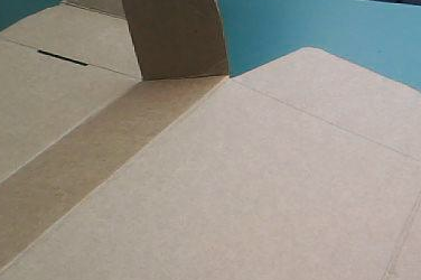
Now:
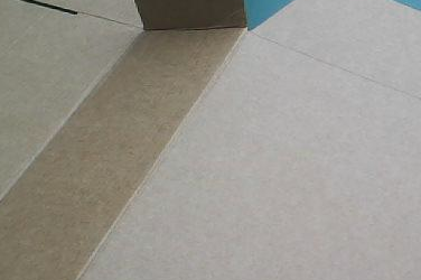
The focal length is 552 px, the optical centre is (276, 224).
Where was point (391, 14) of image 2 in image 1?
[360, 77]
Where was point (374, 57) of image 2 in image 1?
[343, 109]
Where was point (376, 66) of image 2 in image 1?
[345, 115]
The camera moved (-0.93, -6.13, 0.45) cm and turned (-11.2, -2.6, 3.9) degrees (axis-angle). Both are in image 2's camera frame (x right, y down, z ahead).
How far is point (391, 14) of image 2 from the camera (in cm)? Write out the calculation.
Same point in image 1: (360, 77)
Lens distortion: small
Without the rotation = (360, 77) rotated by (11.2, 2.6, -3.9) degrees = (378, -55)
Parallax in y = -55 − 14 = -69 px
Pixels from centre = -55 − 224 = -279 px
Depth = (focal length × move down − pixels from centre × move ahead) ÷ parallax = (552 × (-6.13) − (-279) × 0.45) ÷ (-69) = (-3383.76 − (-125.55)) ÷ (-69) = -3258.21 ÷ (-69) = 47.2 cm
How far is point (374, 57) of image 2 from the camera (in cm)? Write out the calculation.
Same point in image 1: (343, 109)
Lens distortion: small
Without the rotation = (343, 109) rotated by (11.2, 2.6, -3.9) degrees = (361, -17)
Parallax in y = -17 − 57 = -74 px
Pixels from centre = -17 − 224 = -241 px
Depth = (focal length × move down − pixels from centre × move ahead) ÷ parallax = (552 × (-6.13) − (-241) × 0.45) ÷ (-74) = (-3383.76 − (-108.45)) ÷ (-74) = -3275.31 ÷ (-74) = 44.3 cm
